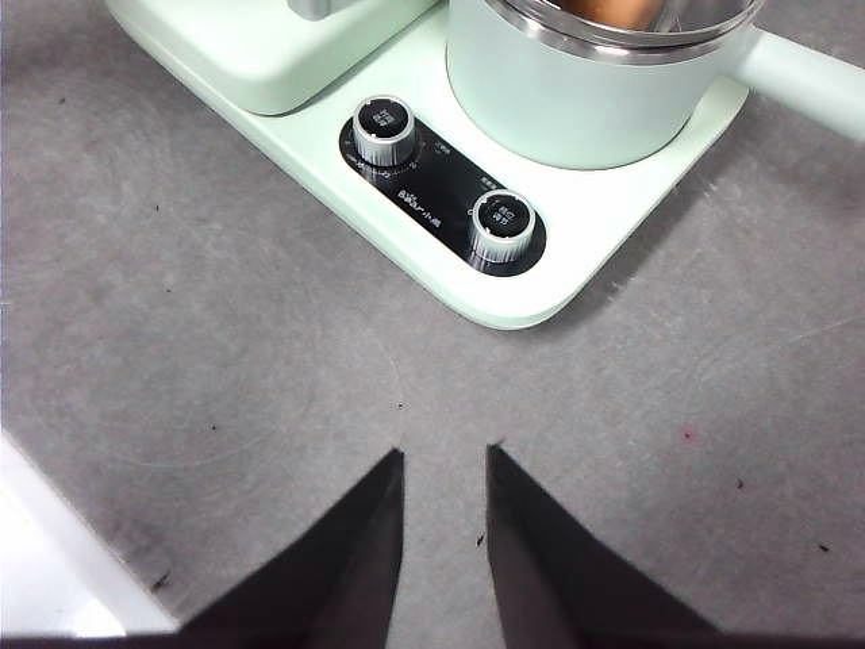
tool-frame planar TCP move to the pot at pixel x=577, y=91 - right by 6.4 centimetres, up by 6.9 centimetres
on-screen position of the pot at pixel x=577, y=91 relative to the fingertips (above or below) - above
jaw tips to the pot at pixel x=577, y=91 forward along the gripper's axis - 20.9 centimetres
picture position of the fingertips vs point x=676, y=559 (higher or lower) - higher
